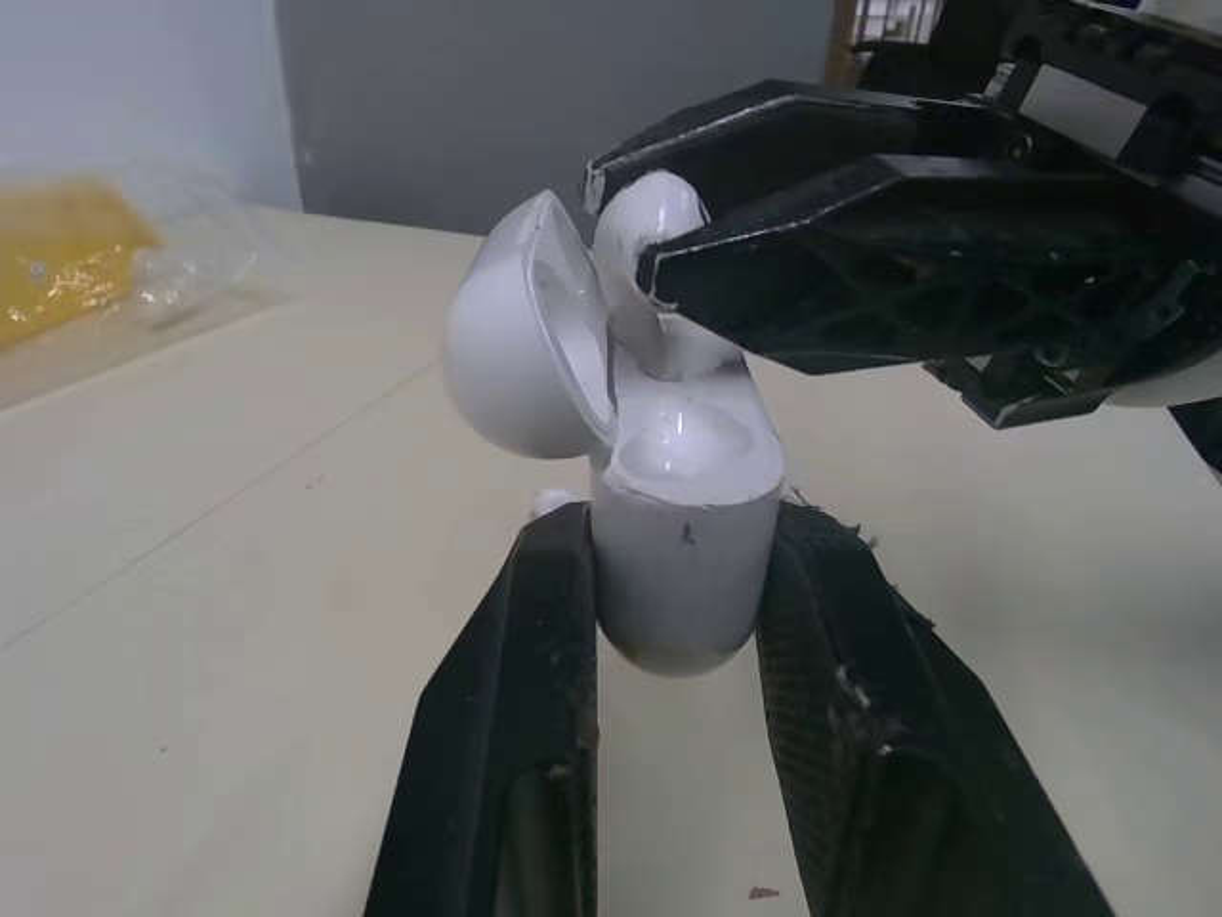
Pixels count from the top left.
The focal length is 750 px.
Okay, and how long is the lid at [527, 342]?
~0.028 m.

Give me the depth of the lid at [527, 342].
~0.071 m.

